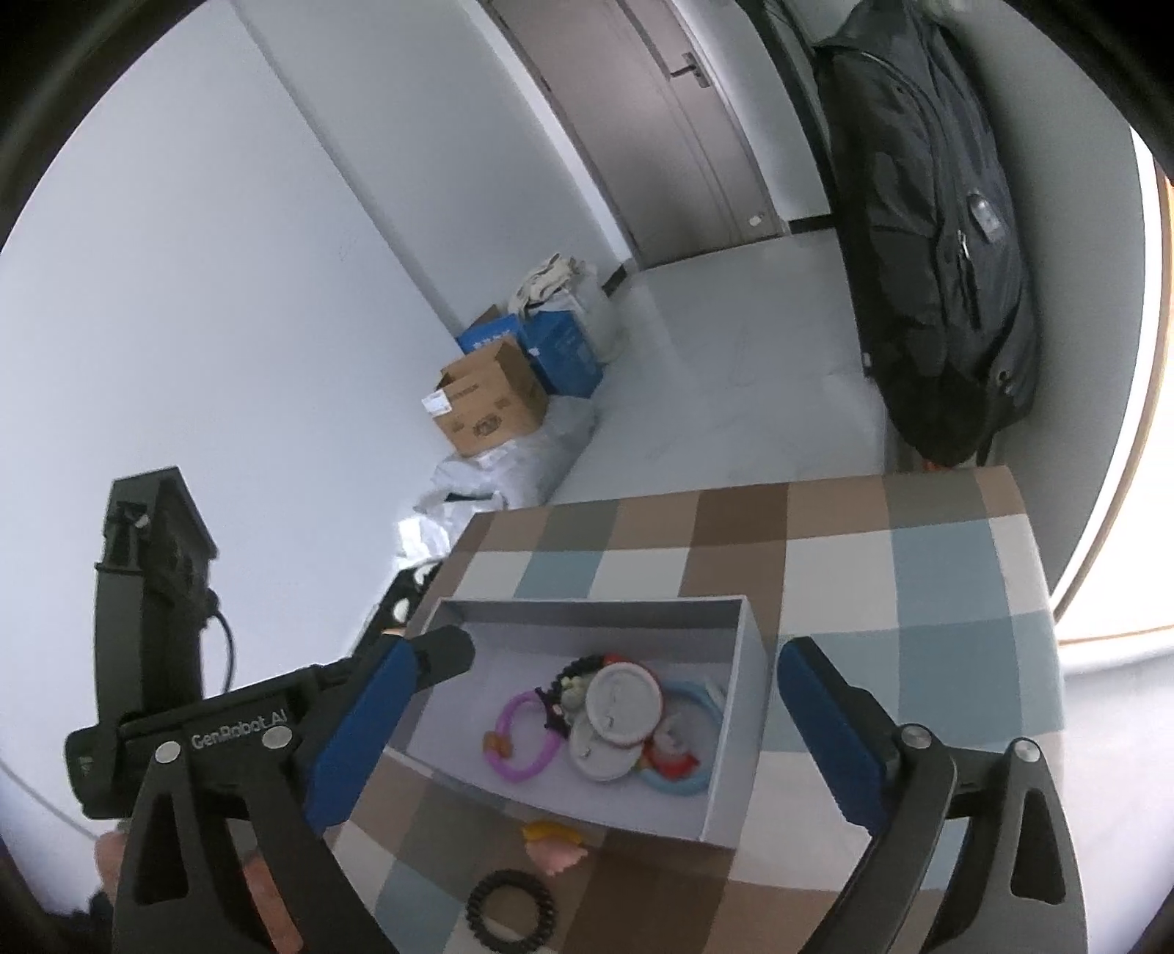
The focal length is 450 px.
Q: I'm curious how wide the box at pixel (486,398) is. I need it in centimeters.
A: 29.4 cm
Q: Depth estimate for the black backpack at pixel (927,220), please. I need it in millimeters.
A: 215 mm
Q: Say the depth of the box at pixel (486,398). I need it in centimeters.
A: 111.8 cm
